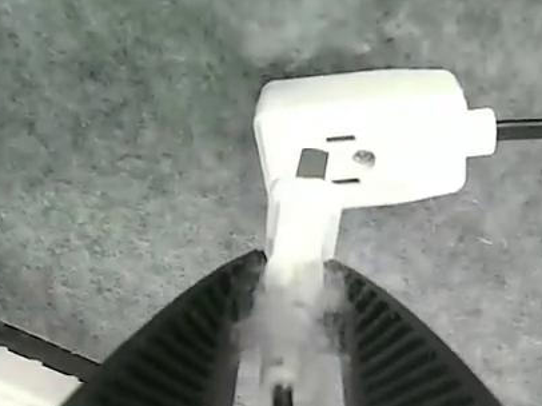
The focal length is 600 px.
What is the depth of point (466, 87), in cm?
14.9
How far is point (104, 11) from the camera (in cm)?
14.9
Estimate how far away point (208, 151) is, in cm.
17.0
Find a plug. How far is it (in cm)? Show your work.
Location: (395, 132)
Edges: (258, 148), (495, 127)
Apparent size = sqrt((495 - 258)^2 + (148 - 127)^2) = 238 px
Physical size: about 5.6 cm
Distance from the camera = focal length * physical size / apparent size = 600 * 5.6 / 238 = 14.1 cm
